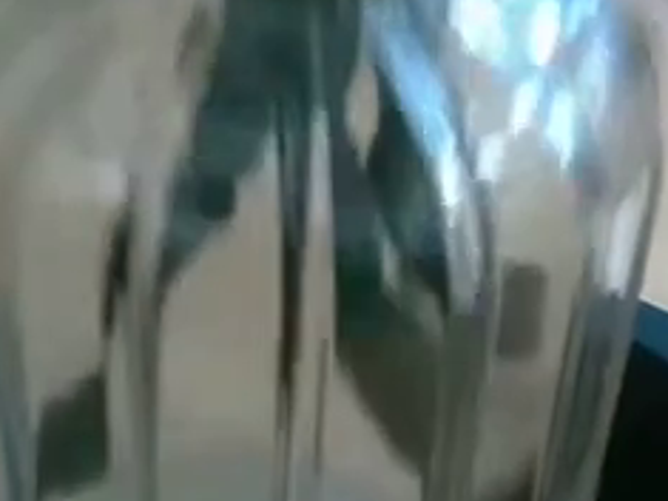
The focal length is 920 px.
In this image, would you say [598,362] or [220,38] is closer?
[220,38]

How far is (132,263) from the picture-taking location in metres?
0.07

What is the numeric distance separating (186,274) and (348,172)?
15 millimetres

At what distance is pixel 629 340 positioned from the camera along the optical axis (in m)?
0.09

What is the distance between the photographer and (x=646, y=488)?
0.298 feet

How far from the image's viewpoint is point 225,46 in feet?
0.23

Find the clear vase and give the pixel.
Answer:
(279, 226)

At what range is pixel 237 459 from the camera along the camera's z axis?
2.99 inches

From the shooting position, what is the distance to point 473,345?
0.242 ft

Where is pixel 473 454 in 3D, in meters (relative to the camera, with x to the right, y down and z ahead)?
(0.011, 0.016, 0.078)

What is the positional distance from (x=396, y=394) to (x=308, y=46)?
2.8 cm

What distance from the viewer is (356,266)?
0.07 metres

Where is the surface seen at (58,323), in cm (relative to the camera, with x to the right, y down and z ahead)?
(-2.2, 0.6, 7.3)

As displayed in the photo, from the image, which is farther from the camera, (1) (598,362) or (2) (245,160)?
(1) (598,362)

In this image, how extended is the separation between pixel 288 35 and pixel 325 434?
31 millimetres

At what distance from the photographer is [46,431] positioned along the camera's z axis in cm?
7.7

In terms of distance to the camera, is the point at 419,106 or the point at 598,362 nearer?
the point at 419,106

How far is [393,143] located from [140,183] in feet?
0.06
